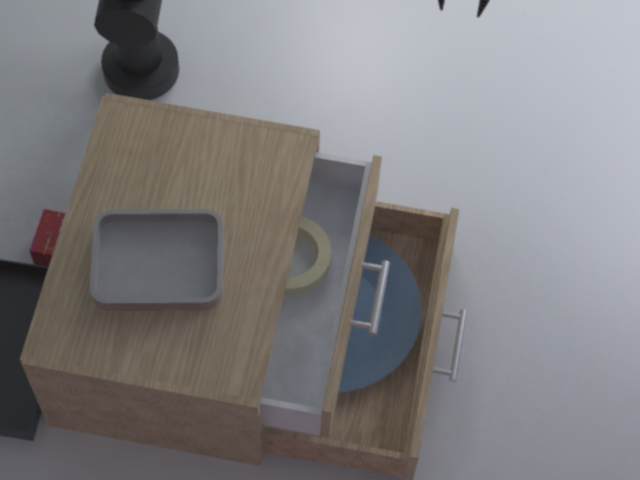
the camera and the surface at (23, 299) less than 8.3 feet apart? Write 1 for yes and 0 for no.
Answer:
1
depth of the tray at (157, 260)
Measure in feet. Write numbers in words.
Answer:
Six feet
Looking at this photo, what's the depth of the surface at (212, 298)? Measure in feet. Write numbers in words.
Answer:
Six feet
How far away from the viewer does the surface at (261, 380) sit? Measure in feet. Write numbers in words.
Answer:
Six feet
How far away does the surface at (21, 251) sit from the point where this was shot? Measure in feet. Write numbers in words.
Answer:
Seven feet
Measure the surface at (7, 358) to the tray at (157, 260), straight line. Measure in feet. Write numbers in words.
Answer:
One foot
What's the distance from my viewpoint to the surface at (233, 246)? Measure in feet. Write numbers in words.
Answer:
Six feet
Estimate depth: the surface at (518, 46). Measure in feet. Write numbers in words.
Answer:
Seven feet
